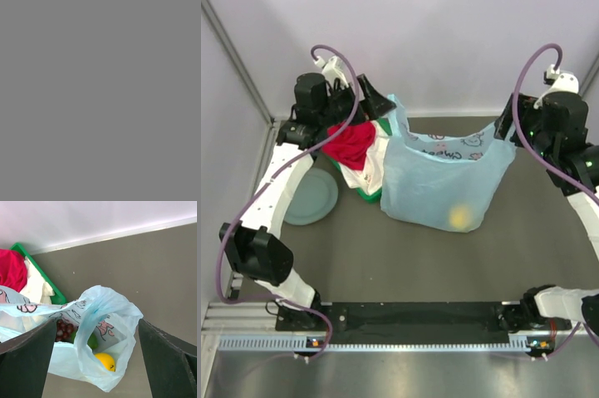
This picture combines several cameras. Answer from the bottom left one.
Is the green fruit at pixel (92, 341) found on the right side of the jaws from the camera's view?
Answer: no
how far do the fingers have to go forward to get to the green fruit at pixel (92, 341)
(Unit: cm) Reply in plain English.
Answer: Moving straight along its axis, the tool tip reaches the level of the green fruit at pixel (92, 341) after 13.3 centimeters.
